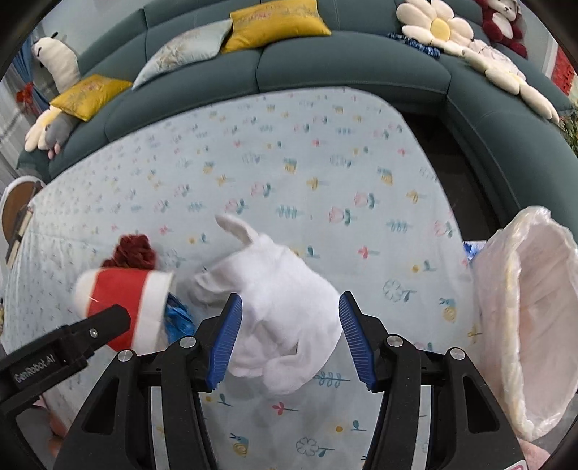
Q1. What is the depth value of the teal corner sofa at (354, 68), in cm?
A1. 52.3

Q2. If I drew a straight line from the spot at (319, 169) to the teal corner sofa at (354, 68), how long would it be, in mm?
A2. 589

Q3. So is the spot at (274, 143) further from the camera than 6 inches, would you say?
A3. yes

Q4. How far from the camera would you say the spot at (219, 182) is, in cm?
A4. 22.5

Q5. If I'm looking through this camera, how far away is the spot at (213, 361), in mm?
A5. 70

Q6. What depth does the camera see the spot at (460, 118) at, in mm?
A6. 492

